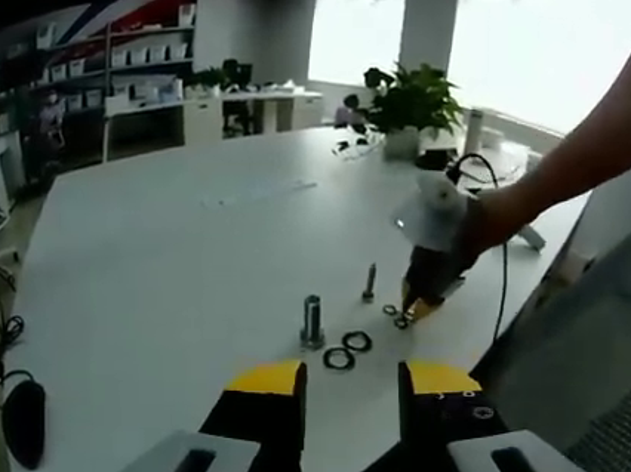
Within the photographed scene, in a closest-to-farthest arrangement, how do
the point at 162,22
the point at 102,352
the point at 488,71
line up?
the point at 102,352 → the point at 488,71 → the point at 162,22

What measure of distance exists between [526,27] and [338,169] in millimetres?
2355

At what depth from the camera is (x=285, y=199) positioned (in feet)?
2.400

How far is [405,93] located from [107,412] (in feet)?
3.746

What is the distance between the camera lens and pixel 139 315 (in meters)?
0.378

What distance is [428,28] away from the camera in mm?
2351

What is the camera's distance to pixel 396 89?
0.986 meters

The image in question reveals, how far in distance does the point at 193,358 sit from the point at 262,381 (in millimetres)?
286

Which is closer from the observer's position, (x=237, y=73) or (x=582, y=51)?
(x=582, y=51)

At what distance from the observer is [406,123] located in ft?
3.277

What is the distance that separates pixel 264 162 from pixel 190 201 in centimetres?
34.5

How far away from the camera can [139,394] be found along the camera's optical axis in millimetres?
276

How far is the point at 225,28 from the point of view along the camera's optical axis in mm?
4741

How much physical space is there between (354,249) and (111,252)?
1.498 ft

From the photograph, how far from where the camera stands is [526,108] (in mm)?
2015

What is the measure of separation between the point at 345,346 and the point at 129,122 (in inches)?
199.33

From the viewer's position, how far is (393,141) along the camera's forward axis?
1099mm

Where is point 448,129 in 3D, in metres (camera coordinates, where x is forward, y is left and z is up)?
(1.047, -0.488, 0.398)

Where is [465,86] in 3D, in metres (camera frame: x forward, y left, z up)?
(2.393, -1.349, 1.369)

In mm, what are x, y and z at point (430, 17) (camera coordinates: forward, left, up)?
(2289, -1035, 2075)

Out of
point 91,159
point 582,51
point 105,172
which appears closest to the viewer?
point 105,172

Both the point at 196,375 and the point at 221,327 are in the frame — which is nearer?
the point at 196,375
